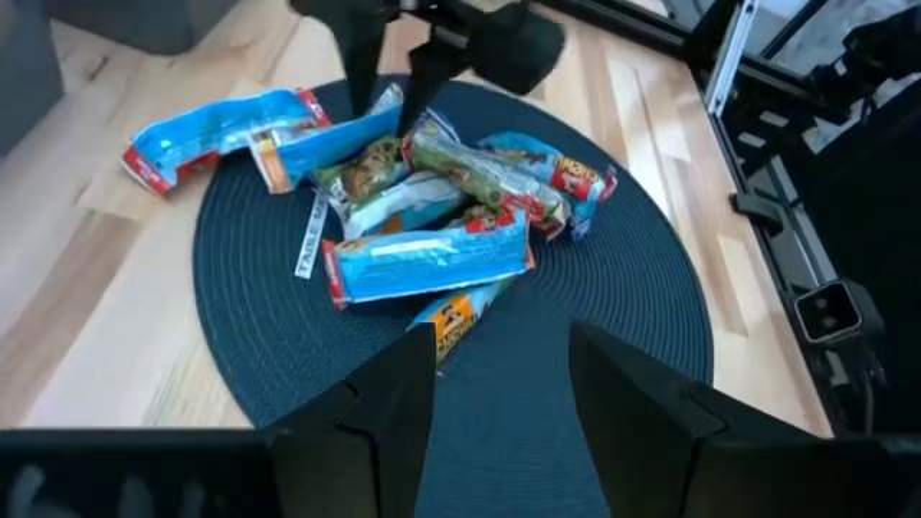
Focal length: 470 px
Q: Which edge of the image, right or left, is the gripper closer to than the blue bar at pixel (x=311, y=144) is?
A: right
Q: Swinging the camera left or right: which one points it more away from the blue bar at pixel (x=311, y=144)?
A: right
